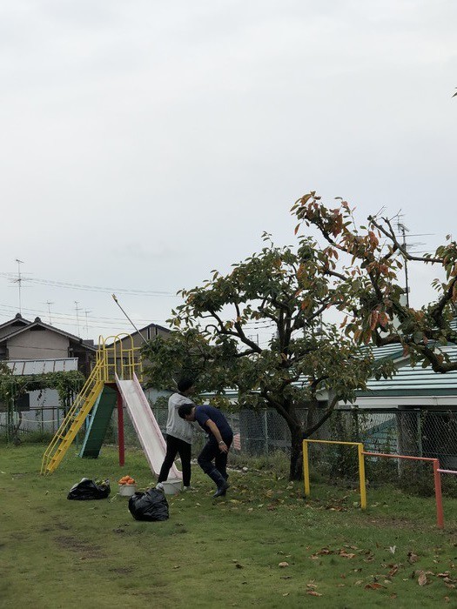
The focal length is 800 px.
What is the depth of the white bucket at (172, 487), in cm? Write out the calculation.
Opposite edges: (162, 486), (182, 486)
Real span ≈ 35.4 cm
Apparent span = 182 − 162 = 20 px
Distance from the camera = focal length × real span ÷ apparent span = 800 × 35.4 ÷ 20 = 1416.0 cm
